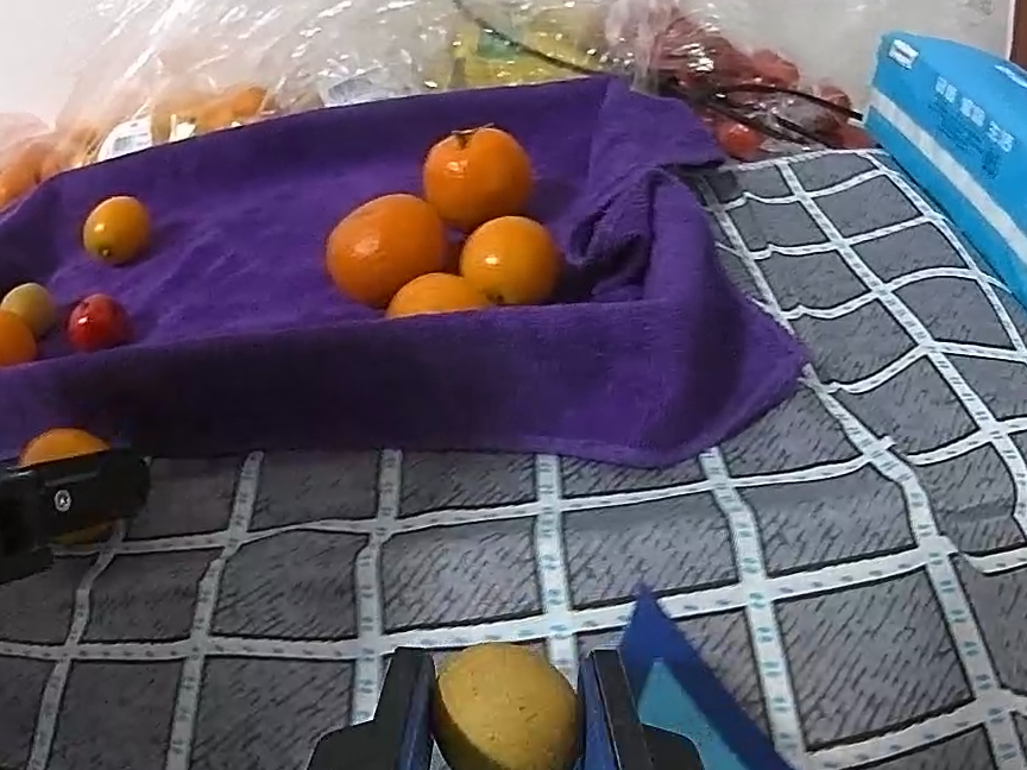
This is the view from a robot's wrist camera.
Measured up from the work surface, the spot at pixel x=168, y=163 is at 3.9 centimetres.
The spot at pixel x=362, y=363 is 2.7 centimetres above the work surface.
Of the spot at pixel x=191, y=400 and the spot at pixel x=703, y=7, the spot at pixel x=703, y=7 is higher.
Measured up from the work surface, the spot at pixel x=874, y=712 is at 0.0 centimetres.
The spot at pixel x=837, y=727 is 0.0 centimetres above the work surface.
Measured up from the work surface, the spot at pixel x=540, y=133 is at 2.1 centimetres.
